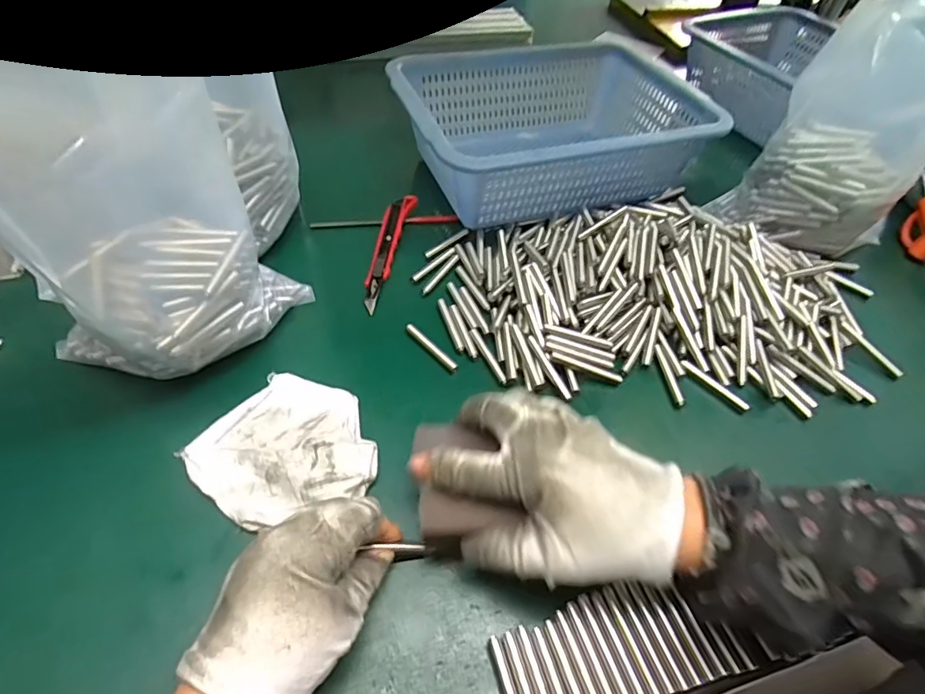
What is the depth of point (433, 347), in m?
0.404
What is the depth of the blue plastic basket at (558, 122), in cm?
56.9
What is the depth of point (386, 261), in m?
0.474
